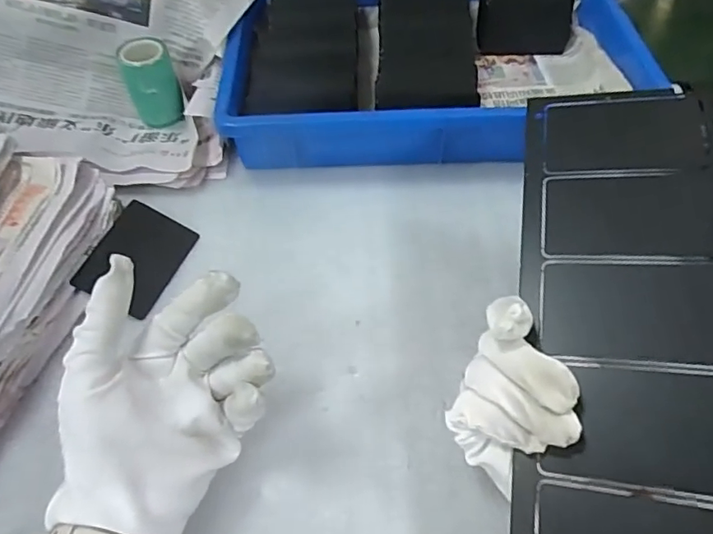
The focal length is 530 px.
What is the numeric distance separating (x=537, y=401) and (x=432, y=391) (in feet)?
0.323

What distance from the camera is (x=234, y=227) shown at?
416mm

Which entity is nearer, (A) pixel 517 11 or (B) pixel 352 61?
(B) pixel 352 61

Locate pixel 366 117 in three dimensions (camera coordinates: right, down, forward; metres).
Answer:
(0.008, -0.119, 0.419)

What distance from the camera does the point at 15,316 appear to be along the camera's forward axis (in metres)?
0.323

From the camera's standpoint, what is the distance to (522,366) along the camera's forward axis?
0.267 metres

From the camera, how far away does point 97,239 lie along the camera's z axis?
1.236 feet

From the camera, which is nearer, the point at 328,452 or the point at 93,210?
the point at 328,452

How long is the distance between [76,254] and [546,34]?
19.10 inches

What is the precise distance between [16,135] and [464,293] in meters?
0.376

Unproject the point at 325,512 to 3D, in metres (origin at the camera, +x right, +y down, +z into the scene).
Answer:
(-0.018, 0.144, 0.307)

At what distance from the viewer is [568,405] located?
0.256m

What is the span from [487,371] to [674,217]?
0.195 metres

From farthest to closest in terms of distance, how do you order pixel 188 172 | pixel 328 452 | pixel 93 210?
pixel 188 172
pixel 93 210
pixel 328 452

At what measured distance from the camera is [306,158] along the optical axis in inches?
17.16

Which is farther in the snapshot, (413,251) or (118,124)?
(118,124)

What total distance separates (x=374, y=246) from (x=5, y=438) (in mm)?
277

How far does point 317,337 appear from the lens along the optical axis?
367 mm

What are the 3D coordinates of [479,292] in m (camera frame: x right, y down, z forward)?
(0.090, 0.019, 0.392)

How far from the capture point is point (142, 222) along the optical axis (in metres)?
0.399

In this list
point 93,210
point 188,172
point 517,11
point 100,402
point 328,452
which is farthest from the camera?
point 517,11

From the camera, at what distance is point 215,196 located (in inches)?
16.98

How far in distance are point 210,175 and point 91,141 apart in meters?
0.103
